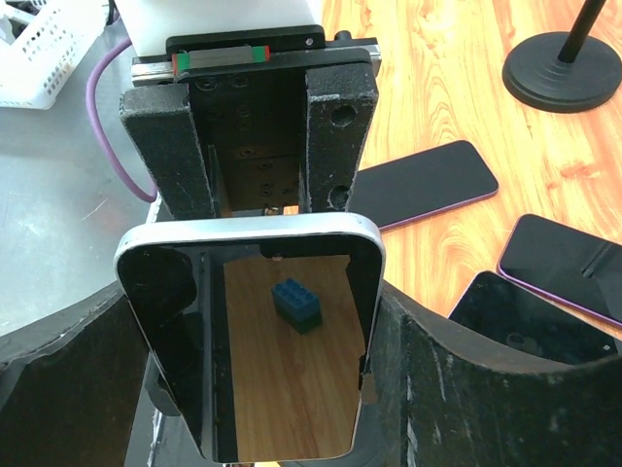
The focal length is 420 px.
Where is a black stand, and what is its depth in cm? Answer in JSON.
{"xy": [568, 83], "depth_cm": 42.8}
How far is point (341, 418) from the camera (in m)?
0.150
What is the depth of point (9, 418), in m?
0.067
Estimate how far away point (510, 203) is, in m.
0.393
